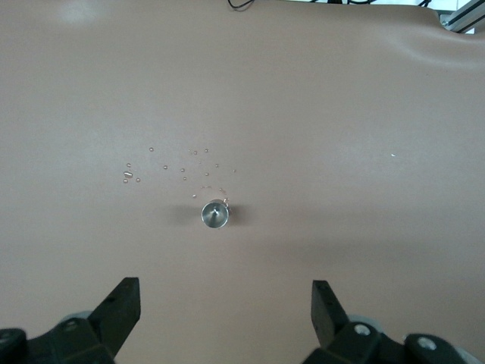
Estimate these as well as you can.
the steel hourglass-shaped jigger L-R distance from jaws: left: 4.6 cm
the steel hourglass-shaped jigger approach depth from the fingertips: 36.9 cm
